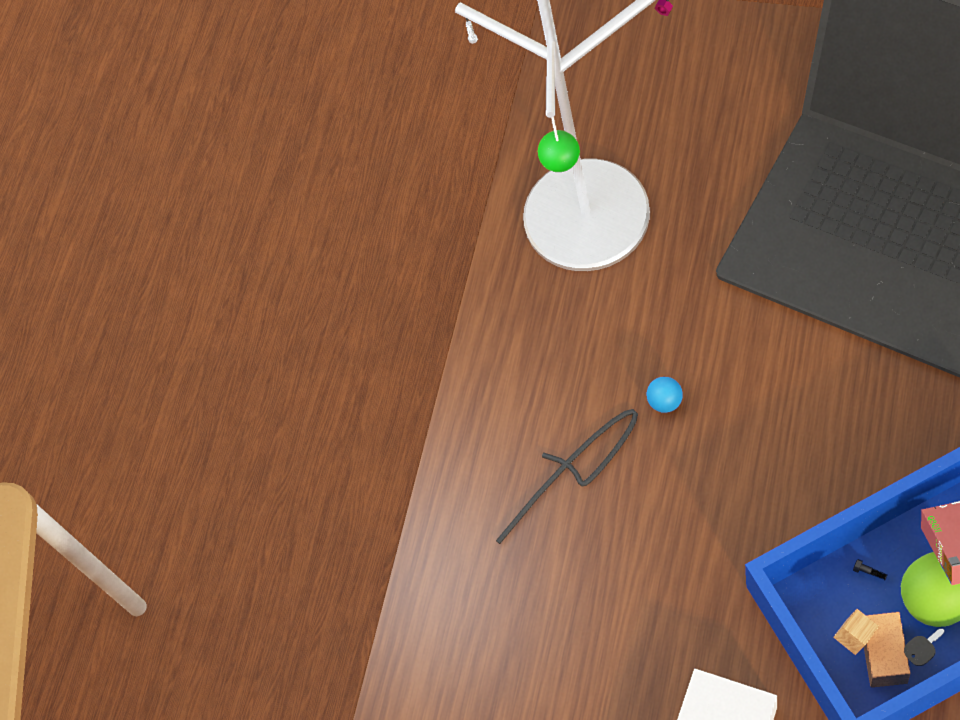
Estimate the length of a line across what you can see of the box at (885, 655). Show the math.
Actual size: about 7.1 cm
Edge pixels: (879, 614), (891, 685)
Size in pixels = sqrt((891 - 879)^2 + (685 - 614)^2) = 72 px
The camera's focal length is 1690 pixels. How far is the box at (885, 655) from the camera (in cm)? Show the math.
Depth = focal length * actual size / size in pixels = 1690 * 7.1 / 72 = 166.7 cm
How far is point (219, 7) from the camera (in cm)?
304.5
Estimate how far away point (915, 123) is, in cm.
193.3
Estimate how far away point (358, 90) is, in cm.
291.8
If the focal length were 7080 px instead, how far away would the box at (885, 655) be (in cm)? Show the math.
Depth = focal length * actual size / size in pixels = 7080 * 7.1 / 72 = 698.2 cm
